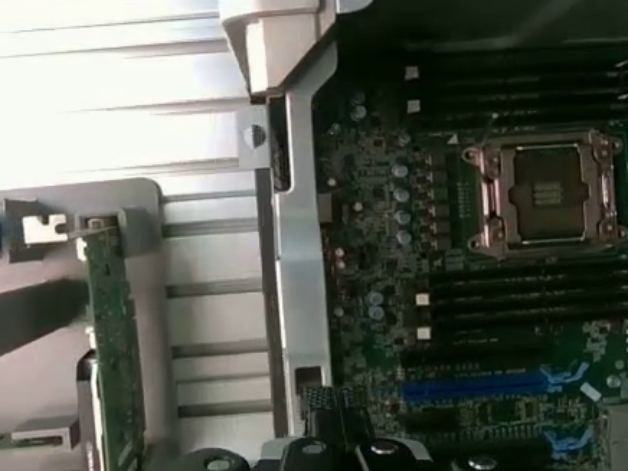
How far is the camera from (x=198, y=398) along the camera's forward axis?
14.78 inches

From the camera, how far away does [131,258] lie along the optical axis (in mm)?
366

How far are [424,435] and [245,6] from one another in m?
0.28

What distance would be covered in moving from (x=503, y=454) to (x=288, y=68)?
0.937 ft

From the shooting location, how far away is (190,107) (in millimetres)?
367

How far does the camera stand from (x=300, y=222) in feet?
0.71

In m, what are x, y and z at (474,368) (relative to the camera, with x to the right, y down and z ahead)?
(0.101, 0.083, 0.360)

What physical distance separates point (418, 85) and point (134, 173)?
19.1cm

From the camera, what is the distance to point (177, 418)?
37.5 centimetres

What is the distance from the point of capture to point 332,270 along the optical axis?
351mm

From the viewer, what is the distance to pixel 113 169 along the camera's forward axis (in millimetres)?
368

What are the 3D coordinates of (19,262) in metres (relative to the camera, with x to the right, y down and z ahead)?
(-0.176, 0.016, 0.336)

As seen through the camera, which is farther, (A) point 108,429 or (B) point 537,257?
(B) point 537,257

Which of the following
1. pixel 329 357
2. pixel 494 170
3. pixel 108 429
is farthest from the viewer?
pixel 494 170

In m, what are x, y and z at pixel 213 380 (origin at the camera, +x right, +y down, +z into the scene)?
(-0.066, 0.095, 0.375)

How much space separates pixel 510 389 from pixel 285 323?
0.701 feet

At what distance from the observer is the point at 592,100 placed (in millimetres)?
354

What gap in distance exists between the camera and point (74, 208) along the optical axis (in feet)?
1.20

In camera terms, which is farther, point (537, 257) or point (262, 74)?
point (537, 257)

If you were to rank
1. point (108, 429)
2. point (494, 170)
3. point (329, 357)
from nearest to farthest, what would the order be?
point (329, 357)
point (108, 429)
point (494, 170)

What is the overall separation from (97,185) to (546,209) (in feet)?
0.94

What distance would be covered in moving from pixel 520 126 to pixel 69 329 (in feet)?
1.03

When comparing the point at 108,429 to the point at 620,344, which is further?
the point at 620,344
